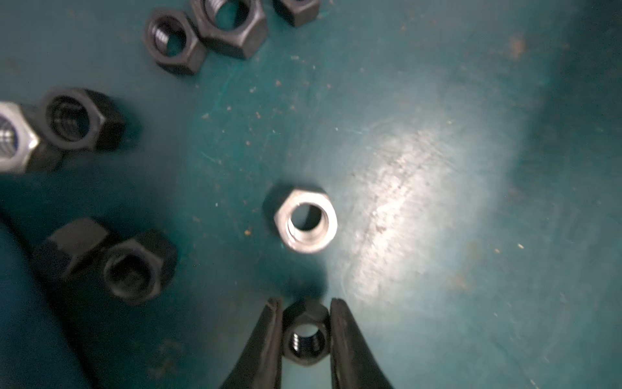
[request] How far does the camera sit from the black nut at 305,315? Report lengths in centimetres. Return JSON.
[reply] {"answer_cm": 8.5}
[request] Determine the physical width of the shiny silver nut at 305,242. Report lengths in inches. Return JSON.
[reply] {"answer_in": 0.9}
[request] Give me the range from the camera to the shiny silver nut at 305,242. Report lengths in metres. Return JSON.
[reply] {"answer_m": 0.090}
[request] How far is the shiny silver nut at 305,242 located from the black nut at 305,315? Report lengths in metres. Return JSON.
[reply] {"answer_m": 0.026}
